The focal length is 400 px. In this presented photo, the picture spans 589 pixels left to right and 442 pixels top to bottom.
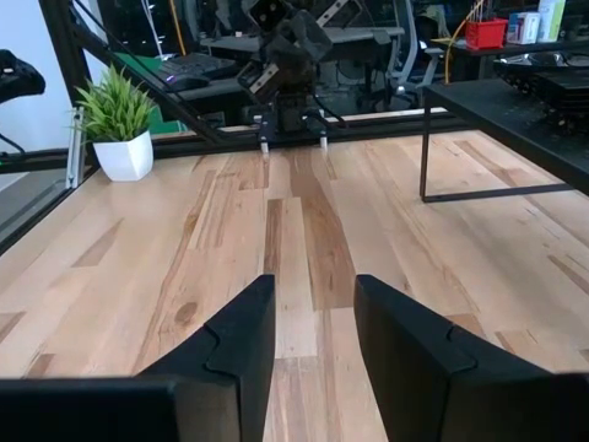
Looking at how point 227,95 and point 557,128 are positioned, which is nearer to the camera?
point 557,128

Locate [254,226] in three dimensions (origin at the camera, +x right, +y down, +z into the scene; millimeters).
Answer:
(-47, 7, 477)

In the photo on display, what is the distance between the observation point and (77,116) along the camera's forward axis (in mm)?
630

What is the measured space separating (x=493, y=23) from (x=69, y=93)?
2096 millimetres

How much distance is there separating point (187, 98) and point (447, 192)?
0.60m

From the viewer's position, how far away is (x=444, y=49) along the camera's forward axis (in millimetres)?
2449

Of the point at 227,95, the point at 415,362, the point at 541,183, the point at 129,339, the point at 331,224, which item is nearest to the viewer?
the point at 415,362

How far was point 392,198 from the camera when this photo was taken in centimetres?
51.4

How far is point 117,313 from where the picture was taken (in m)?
0.35

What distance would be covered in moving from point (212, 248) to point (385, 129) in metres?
0.44

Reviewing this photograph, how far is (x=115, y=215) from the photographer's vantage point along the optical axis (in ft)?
1.76

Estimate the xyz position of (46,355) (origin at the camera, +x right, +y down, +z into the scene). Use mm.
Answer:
(-199, 108, 314)

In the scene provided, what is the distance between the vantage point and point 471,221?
44.8 centimetres

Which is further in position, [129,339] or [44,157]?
[44,157]

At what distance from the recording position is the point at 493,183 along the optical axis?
0.53 meters

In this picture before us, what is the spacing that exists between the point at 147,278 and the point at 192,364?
365mm

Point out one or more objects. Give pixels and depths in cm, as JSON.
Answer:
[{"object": "white pot", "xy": [123, 155], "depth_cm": 61.3}]

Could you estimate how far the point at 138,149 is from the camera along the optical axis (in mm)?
624
